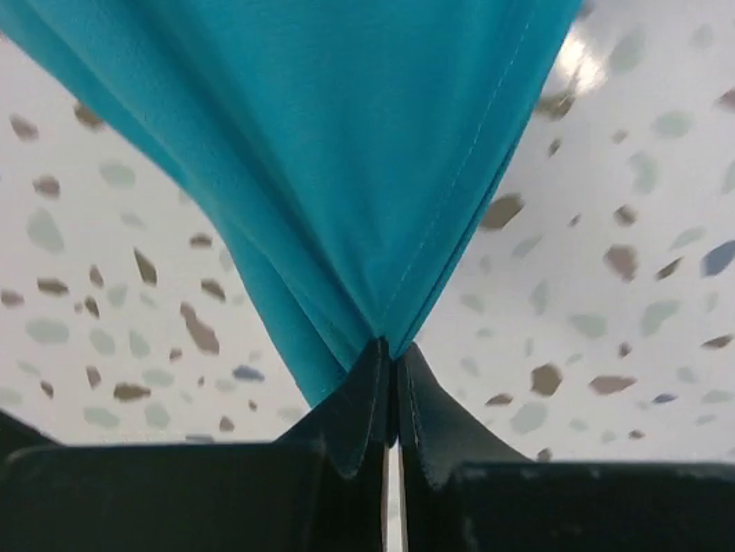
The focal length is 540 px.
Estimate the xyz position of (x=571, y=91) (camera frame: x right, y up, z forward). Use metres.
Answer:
(0.077, 0.069, 0.200)

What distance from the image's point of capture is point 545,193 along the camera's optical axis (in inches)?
8.72

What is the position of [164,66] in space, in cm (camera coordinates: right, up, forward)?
(-6.8, 7.0, 18.7)

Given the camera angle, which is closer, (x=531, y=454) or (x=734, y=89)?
(x=531, y=454)

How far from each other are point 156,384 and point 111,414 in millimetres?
38

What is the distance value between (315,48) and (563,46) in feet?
0.292

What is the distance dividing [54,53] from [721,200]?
0.866 feet

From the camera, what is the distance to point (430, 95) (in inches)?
7.62

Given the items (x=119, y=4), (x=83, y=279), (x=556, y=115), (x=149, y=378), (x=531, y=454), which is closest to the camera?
(x=531, y=454)

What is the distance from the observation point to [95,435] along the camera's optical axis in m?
0.309

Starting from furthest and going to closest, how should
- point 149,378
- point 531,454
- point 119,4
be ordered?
1. point 149,378
2. point 119,4
3. point 531,454

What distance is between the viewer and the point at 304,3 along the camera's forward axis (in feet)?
0.592

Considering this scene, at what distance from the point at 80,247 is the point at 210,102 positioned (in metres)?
0.103

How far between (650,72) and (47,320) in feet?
0.941

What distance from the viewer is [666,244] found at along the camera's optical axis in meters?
0.230

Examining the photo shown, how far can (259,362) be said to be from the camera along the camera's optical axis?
10.86 inches

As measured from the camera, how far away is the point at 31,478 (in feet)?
0.110

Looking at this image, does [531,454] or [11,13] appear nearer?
[531,454]

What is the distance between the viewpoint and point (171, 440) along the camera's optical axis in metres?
0.308

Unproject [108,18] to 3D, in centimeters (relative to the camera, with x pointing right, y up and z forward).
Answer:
(-8.4, 8.3, 18.1)

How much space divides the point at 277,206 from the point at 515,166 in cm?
9.5

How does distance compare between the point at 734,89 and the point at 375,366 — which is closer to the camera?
the point at 375,366

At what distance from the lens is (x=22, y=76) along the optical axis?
211 millimetres
